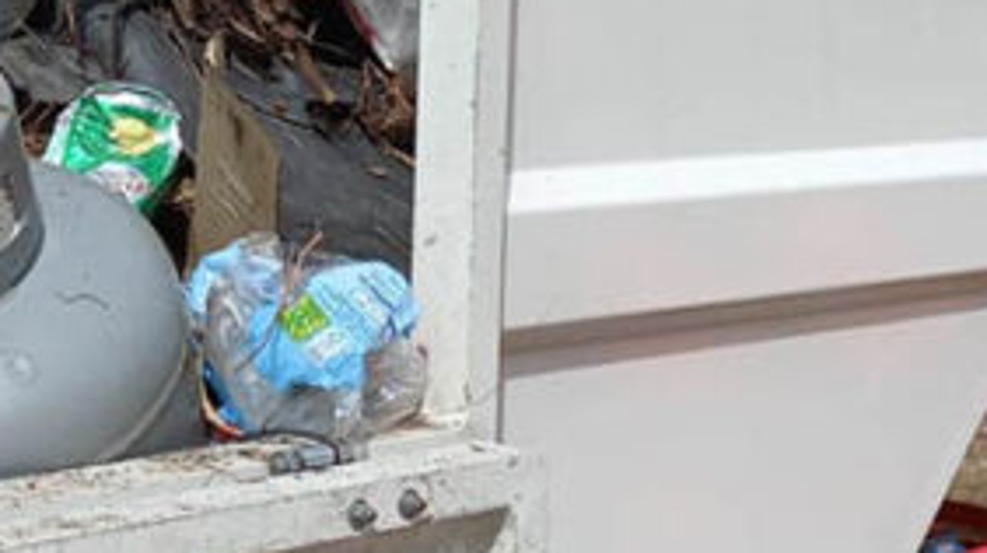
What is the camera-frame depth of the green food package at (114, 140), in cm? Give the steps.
Edge pixels: (61, 109), (180, 171)
True size across the view ≈ 13.4 cm
Apparent size = √((180 − 61)² + (171 − 109)²) = 134 px
Focal length ≈ 2560 px
Distance = focal length × true size / apparent size = 2560 × 13.4 / 134 = 256.0 cm
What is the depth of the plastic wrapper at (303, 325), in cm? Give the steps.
Edge pixels: (189, 326), (418, 326)
True size across the view ≈ 18.4 cm
Apparent size = 418 − 189 = 229 px
Distance = focal length × true size / apparent size = 2560 × 18.4 / 229 = 205.7 cm
